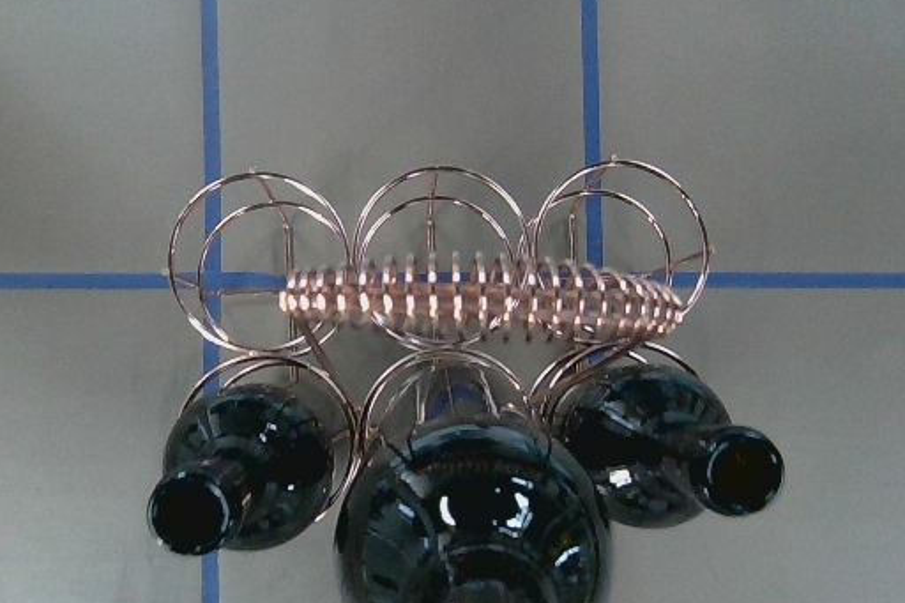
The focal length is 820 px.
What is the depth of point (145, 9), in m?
0.503
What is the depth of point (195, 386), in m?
0.495
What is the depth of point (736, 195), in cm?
51.2
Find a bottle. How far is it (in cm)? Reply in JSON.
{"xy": [250, 455], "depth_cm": 29.7}
